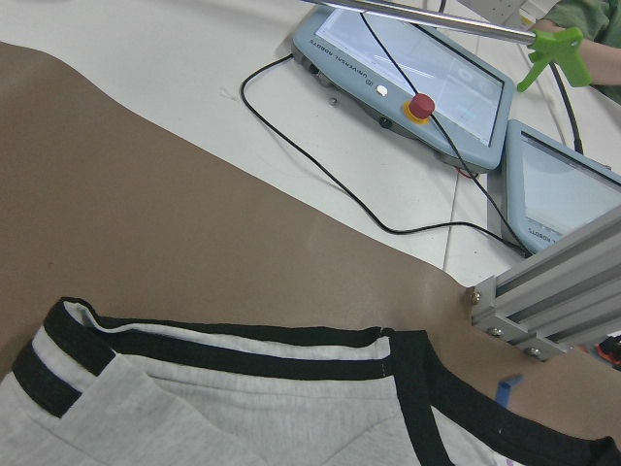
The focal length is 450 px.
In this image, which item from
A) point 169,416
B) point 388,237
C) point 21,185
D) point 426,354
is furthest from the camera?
point 388,237

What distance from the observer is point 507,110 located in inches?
24.71

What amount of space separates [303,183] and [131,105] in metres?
0.182

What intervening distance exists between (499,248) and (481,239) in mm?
25

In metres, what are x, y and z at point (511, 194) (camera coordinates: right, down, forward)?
(0.243, -0.050, 0.545)

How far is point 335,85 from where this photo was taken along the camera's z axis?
0.561 meters

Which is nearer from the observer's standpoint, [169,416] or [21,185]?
[169,416]

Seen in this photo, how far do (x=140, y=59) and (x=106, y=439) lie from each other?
39.5 centimetres

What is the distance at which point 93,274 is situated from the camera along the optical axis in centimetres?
23.7

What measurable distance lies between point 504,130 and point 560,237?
0.160 meters

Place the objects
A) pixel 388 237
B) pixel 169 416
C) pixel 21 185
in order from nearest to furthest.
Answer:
pixel 169 416 → pixel 21 185 → pixel 388 237

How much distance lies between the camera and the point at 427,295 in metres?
0.314

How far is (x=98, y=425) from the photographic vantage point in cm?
18.7

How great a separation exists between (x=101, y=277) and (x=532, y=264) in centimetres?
25.5

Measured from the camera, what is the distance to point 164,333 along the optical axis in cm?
22.8

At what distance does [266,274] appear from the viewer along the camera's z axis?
0.906 ft

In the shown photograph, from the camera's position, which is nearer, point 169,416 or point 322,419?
point 169,416

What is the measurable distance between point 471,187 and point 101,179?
17.48 inches

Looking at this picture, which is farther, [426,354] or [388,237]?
[388,237]

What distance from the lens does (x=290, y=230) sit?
0.299 m

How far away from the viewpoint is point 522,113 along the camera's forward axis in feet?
2.356

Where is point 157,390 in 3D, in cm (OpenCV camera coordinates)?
(-6.7, 6.8, 19.8)

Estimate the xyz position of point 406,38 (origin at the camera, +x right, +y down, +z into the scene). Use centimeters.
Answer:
(13.2, -27.4, 62.7)
